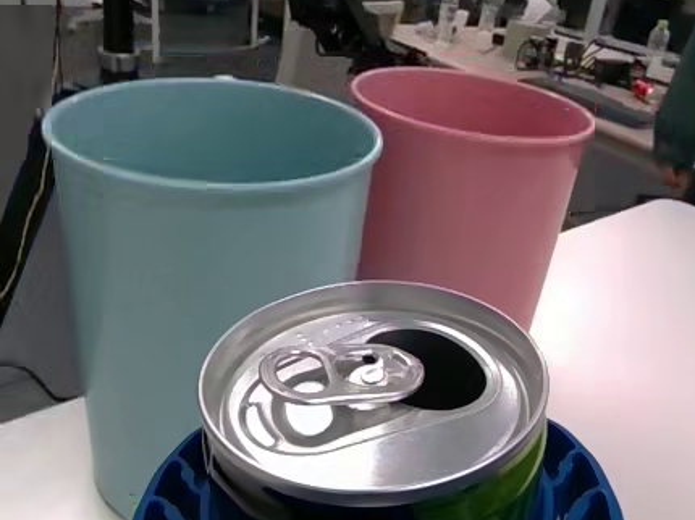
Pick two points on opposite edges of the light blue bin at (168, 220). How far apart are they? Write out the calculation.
Real span ≈ 14.0 cm
Edge pixels: (74, 308), (356, 267)
Span in pixels = √((356 - 74)² + (308 - 267)²) = 285 px
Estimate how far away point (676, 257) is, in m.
0.753
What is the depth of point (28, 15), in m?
5.683
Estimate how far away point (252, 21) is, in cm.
560.1
